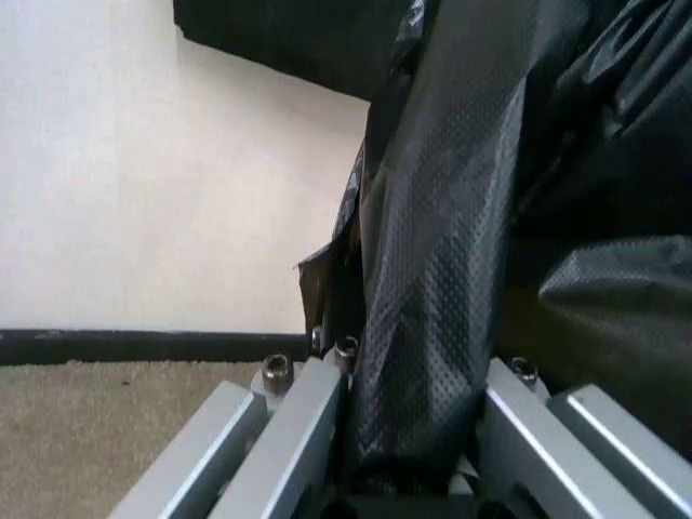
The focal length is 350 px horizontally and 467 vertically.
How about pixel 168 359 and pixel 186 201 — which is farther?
pixel 168 359

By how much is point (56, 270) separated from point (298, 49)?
368 mm

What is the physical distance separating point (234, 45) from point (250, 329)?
347 millimetres

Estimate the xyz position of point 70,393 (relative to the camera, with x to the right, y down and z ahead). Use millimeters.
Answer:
(-393, 140, 493)

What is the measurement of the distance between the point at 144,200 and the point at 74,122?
89mm

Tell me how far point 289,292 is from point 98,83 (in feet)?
1.03

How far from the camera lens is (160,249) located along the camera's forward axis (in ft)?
1.49

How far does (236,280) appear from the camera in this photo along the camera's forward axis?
515mm

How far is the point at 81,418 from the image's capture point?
481 mm

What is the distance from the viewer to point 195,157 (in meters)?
0.40

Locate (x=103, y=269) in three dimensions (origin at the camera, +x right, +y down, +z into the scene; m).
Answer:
(-0.314, 0.007, 0.448)

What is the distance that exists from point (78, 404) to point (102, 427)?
44 mm

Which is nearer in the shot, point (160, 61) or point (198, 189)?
point (160, 61)

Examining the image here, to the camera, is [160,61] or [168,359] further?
[168,359]

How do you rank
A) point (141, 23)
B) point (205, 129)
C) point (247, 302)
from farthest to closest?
point (247, 302)
point (205, 129)
point (141, 23)

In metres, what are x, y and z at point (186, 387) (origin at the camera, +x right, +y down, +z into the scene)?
(-0.255, 0.151, 0.559)

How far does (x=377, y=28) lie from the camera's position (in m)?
0.34

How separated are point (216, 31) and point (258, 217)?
18.6 centimetres

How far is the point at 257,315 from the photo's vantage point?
56.4 cm

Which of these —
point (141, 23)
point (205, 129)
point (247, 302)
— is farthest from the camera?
point (247, 302)

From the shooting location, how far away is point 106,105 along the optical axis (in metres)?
0.35

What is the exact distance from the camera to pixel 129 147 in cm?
37.7

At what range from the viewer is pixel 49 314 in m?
0.46
